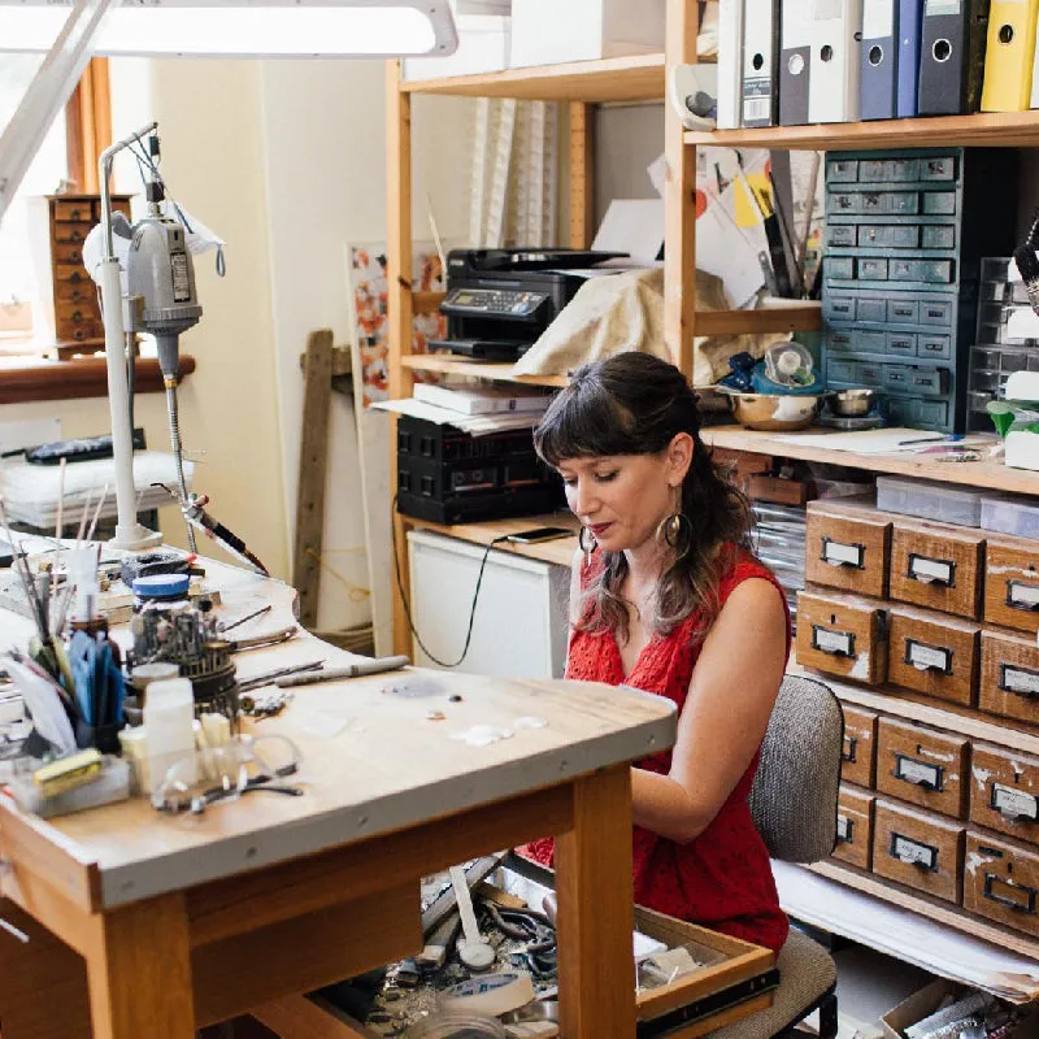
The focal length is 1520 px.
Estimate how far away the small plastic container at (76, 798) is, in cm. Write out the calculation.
Edge pixels: (14, 800), (131, 775)
True size ≈ 9.5 cm
Apparent size = √((131 − 14)² + (800 − 775)²) = 120 px
Distance = focal length × true size / apparent size = 1520 × 9.5 / 120 = 120.3 cm
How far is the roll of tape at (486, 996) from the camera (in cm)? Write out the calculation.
Edge pixels: (438, 1004), (533, 988)
True size ≈ 8.8 cm
Apparent size = √((533 − 438)² + (1004 − 988)²) = 96 px
Distance = focal length × true size / apparent size = 1520 × 8.8 / 96 = 139.3 cm
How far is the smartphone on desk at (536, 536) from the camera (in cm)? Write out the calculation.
Edge pixels: (507, 540), (572, 530)
True size ≈ 14.6 cm
Apparent size = √((572 − 507)² + (540 − 530)²) = 66 px
Distance = focal length × true size / apparent size = 1520 × 14.6 / 66 = 336.2 cm
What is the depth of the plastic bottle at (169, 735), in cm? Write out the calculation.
Edge pixels: (154, 681), (157, 788)
True size ≈ 8.7 cm
Apparent size = √((157 − 154)² + (788 − 681)²) = 107 px
Distance = focal length × true size / apparent size = 1520 × 8.7 / 107 = 123.6 cm
